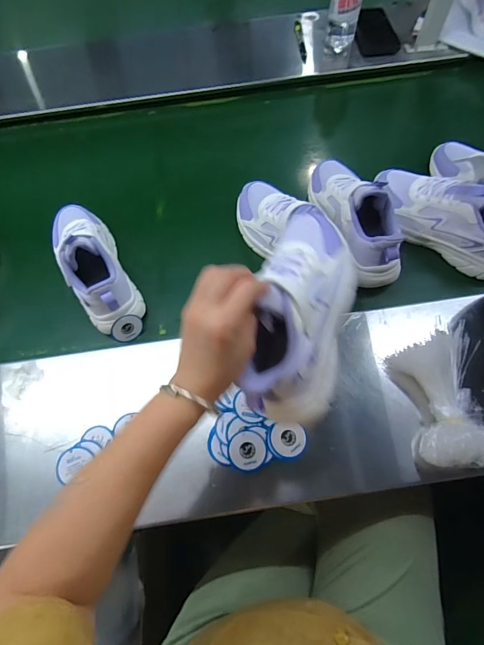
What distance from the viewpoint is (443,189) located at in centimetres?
54.1

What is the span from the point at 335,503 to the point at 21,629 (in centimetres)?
43.8

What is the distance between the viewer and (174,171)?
2.241 feet

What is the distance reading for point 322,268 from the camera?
1.270 feet

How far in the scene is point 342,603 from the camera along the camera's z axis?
18.62 inches

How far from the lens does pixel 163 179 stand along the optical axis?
2.208ft

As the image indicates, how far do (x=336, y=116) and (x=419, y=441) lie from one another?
0.64m

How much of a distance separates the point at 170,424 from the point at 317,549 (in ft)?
1.29

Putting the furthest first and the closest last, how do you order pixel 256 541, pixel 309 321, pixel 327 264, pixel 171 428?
pixel 256 541 → pixel 327 264 → pixel 309 321 → pixel 171 428

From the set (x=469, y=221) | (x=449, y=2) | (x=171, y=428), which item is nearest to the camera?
(x=171, y=428)

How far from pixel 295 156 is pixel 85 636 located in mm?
732

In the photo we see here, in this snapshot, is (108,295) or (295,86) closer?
(108,295)

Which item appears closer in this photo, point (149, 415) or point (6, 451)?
point (149, 415)

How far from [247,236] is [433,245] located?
302mm

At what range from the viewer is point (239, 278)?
29.8 centimetres

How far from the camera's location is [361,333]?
1.686ft

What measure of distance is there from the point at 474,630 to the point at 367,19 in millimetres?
1445

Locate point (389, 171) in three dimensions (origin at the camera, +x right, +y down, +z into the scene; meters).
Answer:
(0.246, -0.251, 0.597)

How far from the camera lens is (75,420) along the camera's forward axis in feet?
1.59

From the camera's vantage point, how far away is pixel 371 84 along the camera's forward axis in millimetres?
743

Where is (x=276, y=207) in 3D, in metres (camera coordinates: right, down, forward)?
(0.053, -0.177, 0.554)

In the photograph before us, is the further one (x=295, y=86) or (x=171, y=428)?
(x=295, y=86)

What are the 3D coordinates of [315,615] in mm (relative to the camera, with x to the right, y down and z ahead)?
(86, 345, 423)
